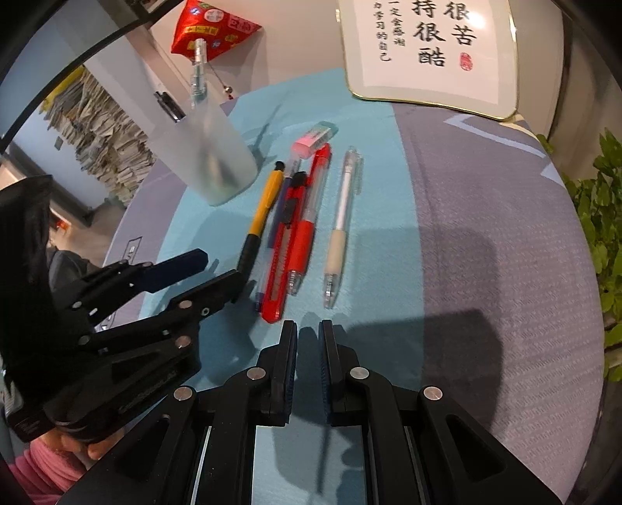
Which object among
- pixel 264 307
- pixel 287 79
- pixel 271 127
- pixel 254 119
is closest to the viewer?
pixel 264 307

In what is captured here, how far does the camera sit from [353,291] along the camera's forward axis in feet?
0.456

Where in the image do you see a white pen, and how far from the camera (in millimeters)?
(340, 229), 153 millimeters

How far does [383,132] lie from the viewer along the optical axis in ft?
0.617

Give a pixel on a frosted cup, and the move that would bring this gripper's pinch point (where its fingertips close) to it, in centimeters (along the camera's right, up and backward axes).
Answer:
(212, 155), offset (-8.2, 12.8, -4.2)

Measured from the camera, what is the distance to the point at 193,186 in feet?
0.647

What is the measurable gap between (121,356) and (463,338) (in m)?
0.166

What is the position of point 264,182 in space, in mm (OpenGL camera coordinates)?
(-41, 77, -210)

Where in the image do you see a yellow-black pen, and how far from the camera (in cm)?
[260,217], 18.2 cm

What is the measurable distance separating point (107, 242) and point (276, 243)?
2.215m

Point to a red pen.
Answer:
(306,221)

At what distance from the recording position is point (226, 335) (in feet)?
0.508

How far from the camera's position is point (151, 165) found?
2.957 feet

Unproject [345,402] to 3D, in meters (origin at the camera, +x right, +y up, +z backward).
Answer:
(0.012, -0.045, -0.068)

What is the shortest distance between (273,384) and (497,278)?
133 millimetres

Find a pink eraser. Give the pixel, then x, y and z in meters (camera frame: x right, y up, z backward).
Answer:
(313, 140), at (0.003, 0.115, -0.199)

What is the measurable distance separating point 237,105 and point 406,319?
416 mm

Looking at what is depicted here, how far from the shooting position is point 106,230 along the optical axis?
165.7cm

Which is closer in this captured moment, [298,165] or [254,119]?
[298,165]

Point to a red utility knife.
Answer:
(281, 248)

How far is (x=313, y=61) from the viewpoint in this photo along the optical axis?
1.399 ft

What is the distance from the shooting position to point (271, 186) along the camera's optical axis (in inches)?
7.55
